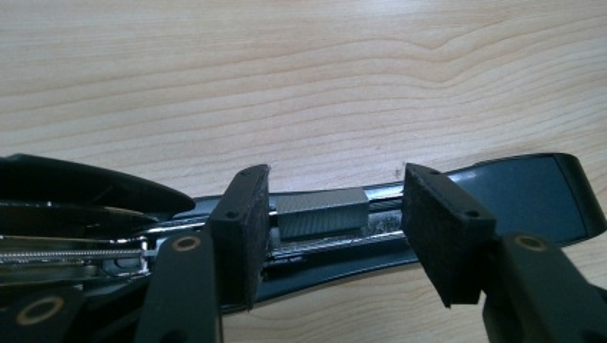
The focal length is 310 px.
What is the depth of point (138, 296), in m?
0.064
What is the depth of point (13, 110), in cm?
16.6
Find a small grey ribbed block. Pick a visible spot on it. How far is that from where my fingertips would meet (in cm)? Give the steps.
Where the fingertips would meet: at (330, 191), depth ≈ 11.4 cm
Small grey ribbed block: at (319, 213), depth ≈ 11.5 cm
Forward = object depth - fingertip depth = 11.5 - 11.4 = 0.1 cm
Right of the fingertips ≈ -0.4 cm
Down from the fingertips ≈ 0.8 cm
Total distance = √(forward² + right² + down²) = √(0.1² + (-0.4)² + 0.8²) = 0.9 cm
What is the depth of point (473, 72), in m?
0.196
